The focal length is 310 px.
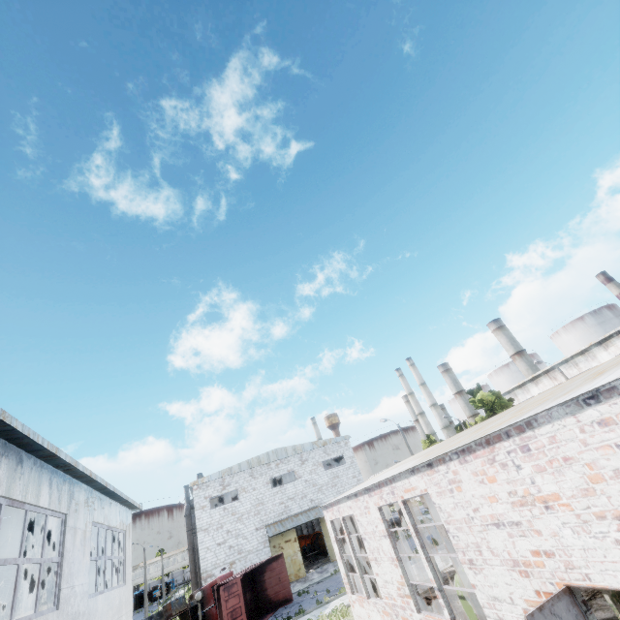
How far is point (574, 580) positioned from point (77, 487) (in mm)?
12809

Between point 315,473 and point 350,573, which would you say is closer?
point 350,573

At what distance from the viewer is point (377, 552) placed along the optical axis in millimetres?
12336

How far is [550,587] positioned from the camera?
6.12 m

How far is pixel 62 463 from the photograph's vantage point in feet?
27.0

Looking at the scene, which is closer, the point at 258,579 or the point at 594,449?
the point at 594,449

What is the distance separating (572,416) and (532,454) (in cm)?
126

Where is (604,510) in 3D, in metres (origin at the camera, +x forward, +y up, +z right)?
(5.16, -3.33, 4.89)

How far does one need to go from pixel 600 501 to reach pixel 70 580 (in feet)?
41.4

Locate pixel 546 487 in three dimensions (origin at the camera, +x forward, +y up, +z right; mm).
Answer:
(5977, -3427, 4566)

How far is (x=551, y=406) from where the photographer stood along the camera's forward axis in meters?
5.54

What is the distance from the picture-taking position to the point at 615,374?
519 cm

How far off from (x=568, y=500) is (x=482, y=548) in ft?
9.99

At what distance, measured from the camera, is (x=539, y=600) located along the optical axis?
20.9ft

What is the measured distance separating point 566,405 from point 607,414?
58 cm

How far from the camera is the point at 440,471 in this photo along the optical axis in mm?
8586

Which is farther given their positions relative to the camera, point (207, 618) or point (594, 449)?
point (207, 618)

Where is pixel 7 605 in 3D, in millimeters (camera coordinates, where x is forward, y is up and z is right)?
(13406, -12799, -13092)

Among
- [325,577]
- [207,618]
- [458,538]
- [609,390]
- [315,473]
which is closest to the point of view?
[609,390]

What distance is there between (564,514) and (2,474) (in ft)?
35.5

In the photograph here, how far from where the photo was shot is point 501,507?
6.94 meters

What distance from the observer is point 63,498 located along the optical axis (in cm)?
868

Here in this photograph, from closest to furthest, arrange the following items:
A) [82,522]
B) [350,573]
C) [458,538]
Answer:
[458,538]
[82,522]
[350,573]
